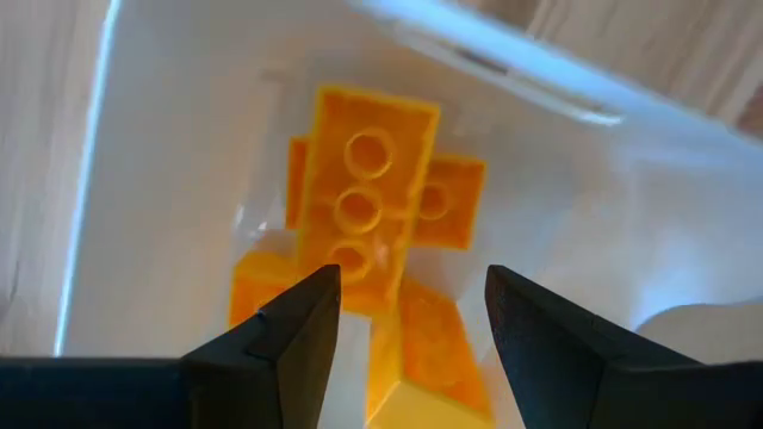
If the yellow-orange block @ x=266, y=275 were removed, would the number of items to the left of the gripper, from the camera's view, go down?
yes
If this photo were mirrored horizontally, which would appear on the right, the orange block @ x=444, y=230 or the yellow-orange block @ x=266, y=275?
the yellow-orange block
